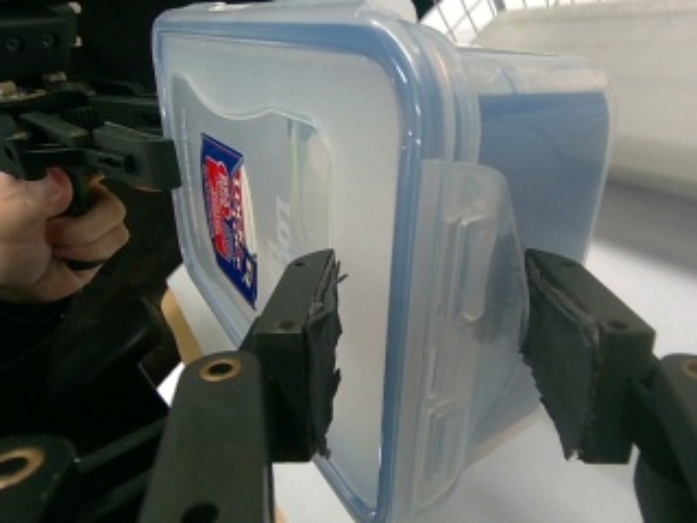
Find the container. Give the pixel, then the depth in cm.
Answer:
[364, 219], 9.9 cm

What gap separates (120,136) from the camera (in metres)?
0.22

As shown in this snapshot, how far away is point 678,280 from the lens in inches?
8.30

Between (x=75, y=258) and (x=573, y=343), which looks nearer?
(x=573, y=343)

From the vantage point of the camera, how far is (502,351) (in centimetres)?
10.6

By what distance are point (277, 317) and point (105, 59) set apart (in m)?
1.23

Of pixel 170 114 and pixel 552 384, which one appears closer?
pixel 552 384

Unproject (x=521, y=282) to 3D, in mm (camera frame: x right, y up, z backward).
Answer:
(37, -4, -98)

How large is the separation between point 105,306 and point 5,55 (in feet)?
3.60

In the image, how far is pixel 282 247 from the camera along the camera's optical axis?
0.17m

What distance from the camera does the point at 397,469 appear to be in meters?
0.10

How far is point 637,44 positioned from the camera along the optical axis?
295 millimetres

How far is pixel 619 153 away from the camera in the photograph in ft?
0.83

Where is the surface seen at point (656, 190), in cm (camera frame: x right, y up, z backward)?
(16.7, 3.9, -24.2)

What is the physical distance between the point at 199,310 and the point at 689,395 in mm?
441

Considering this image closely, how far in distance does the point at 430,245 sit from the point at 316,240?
0.06m

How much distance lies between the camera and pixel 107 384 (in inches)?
17.77
